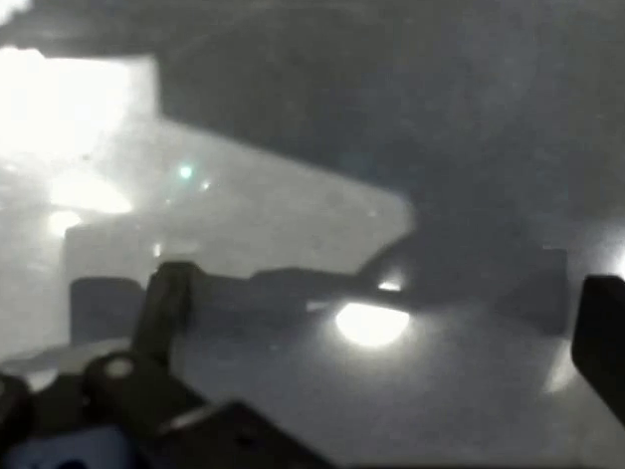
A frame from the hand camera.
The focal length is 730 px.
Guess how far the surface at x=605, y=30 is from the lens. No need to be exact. It's about 0.16 m away.
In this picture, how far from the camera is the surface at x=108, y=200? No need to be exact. Somewhere near 0.15 m.
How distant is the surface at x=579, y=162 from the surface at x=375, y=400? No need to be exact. It's about 0.07 m.
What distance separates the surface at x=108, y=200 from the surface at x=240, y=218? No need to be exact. I'd say 0.03 m.
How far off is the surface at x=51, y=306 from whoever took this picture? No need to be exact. That's 0.16 m.
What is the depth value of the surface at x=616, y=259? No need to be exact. Estimated at 0.17 m.
